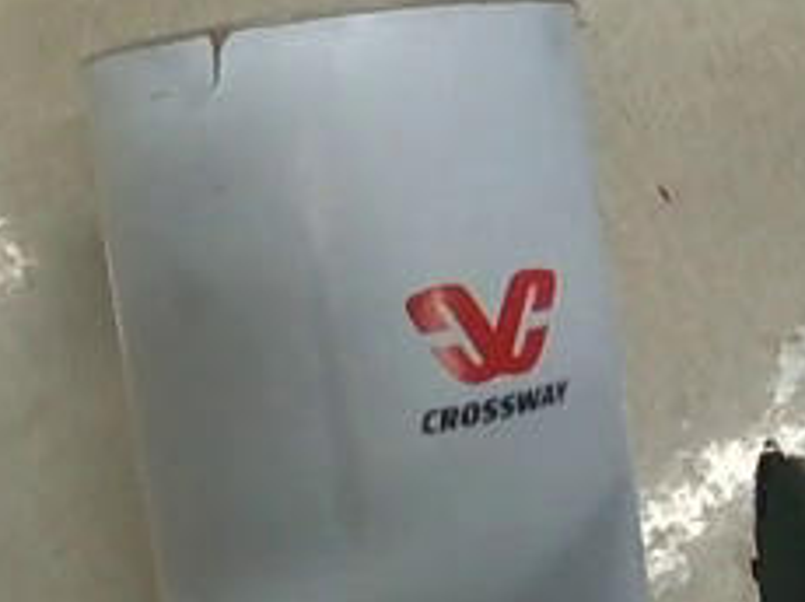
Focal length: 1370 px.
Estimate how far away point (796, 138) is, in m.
0.22
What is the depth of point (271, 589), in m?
0.16
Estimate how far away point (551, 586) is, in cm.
16.1
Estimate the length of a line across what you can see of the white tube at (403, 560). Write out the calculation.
Real size ≈ 6.0 cm
Endpoints: (163, 592), (639, 530)
Size in the image = √((639 - 163)² + (592 - 530)²) = 480 px
